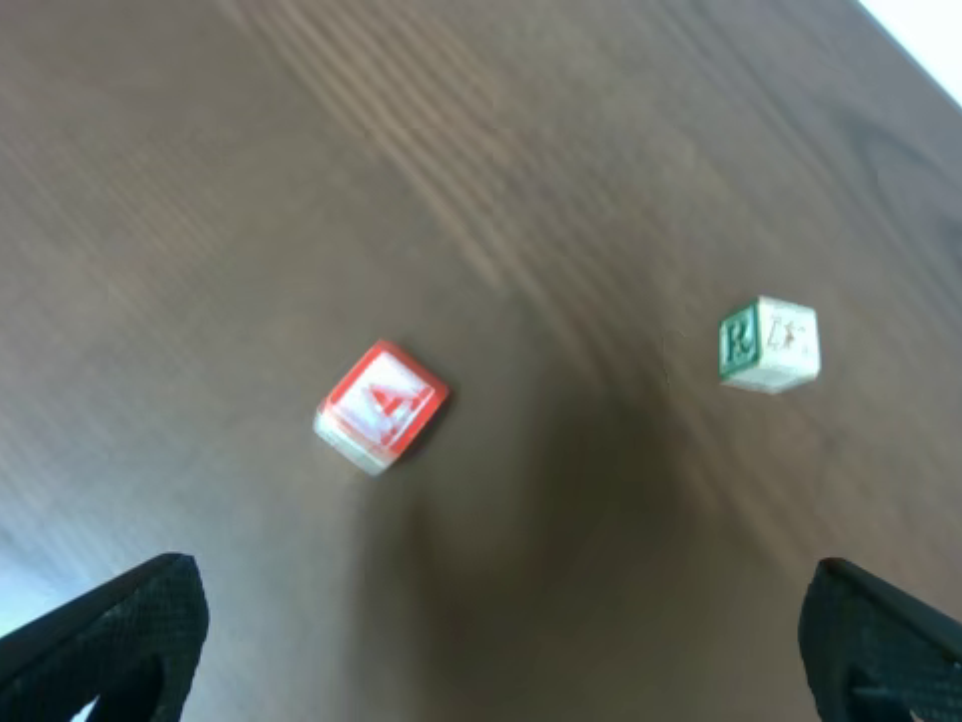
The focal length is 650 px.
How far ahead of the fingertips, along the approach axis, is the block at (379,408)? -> 117mm
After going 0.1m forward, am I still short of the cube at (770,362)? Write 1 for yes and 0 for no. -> 1
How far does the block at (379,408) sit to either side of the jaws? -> left by 39mm
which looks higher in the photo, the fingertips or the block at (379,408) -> the block at (379,408)
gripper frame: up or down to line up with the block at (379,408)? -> down
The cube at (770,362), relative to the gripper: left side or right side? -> right
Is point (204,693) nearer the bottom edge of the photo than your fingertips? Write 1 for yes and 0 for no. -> 1
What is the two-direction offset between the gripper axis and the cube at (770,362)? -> right by 116mm / down by 49mm
